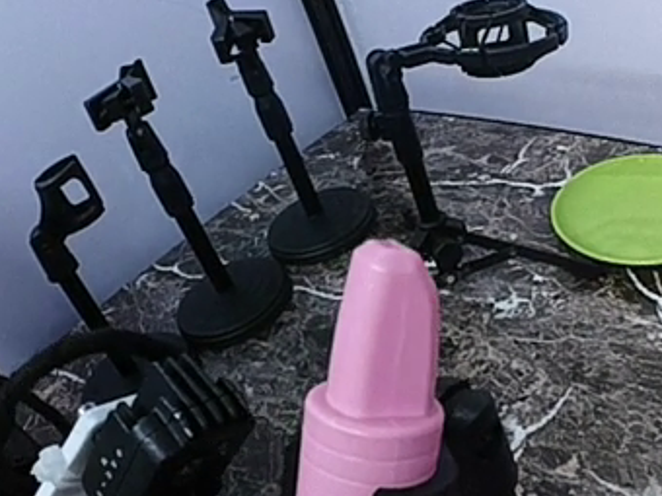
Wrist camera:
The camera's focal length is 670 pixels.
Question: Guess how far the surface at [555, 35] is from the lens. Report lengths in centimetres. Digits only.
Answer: 38.8

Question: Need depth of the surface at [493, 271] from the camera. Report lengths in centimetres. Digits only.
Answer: 51.3

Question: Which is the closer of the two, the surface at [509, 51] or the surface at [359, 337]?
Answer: surface at [359, 337]

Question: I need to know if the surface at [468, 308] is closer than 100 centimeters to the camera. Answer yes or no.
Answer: Yes

